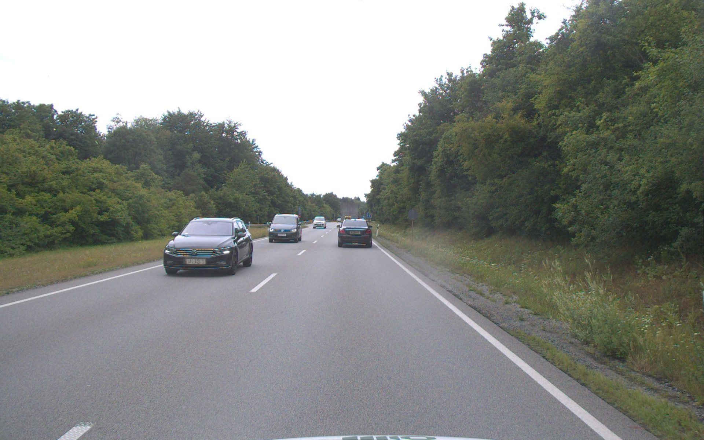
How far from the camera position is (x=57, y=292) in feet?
38.4

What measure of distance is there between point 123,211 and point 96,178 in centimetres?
308

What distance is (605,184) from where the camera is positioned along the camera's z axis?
14.9 metres

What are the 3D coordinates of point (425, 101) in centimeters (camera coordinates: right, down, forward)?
(557, -907, 4875)

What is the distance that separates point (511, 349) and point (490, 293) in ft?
18.1

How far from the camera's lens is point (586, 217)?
15.1 meters

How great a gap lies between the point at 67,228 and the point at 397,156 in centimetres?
4350

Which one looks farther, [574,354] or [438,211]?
[438,211]

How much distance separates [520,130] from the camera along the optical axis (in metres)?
20.3

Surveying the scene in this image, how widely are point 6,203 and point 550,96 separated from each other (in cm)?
2721

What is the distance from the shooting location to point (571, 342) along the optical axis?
25.2 feet

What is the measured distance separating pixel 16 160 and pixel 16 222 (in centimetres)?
610

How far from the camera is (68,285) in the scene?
1310 cm

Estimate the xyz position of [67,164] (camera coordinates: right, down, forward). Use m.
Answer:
(-20.03, -3.44, 40.89)

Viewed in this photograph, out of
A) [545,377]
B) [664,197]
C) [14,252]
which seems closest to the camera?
[545,377]

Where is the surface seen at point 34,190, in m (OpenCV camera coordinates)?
(-18.28, -1.38, 33.49)

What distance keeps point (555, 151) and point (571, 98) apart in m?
1.94

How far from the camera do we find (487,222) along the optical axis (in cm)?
2965

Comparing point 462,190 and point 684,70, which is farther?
point 462,190

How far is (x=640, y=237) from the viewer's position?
1431cm

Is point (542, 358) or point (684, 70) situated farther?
point (684, 70)

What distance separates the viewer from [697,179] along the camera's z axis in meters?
10.4

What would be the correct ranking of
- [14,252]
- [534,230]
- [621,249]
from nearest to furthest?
[621,249] → [534,230] → [14,252]
